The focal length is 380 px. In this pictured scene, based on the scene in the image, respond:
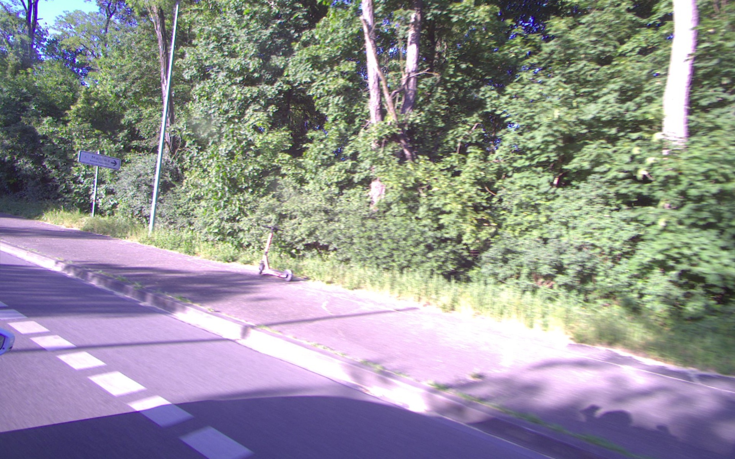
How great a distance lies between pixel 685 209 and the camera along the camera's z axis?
7859mm

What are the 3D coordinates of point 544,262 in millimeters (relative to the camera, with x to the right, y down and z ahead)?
(3525, 439, 7615)

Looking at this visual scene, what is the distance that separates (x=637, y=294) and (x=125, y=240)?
604 inches

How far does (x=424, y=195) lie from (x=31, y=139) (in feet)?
69.4

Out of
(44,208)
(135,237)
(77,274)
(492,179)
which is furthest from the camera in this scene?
(44,208)

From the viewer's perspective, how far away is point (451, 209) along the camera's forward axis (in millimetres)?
8680

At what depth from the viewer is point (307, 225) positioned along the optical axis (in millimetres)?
10172

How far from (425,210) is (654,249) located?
455 cm

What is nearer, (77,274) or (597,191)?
(77,274)

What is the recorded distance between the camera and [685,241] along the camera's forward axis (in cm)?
619

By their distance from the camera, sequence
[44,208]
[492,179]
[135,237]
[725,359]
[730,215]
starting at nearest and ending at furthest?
[725,359], [730,215], [492,179], [135,237], [44,208]

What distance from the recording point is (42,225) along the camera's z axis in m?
16.3

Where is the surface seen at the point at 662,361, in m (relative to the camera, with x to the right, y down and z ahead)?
(4.30, 1.72, 5.54)

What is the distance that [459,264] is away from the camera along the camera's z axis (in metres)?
9.50

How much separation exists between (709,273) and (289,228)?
9.14 m

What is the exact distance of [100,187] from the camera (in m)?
18.5

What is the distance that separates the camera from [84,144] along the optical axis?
59.6ft

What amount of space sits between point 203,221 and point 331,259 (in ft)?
15.5

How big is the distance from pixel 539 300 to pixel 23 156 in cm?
2560

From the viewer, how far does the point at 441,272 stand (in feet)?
27.8

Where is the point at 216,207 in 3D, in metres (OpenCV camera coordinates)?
(-4.79, -0.97, 11.87)

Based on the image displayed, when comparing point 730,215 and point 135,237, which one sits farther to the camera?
point 135,237
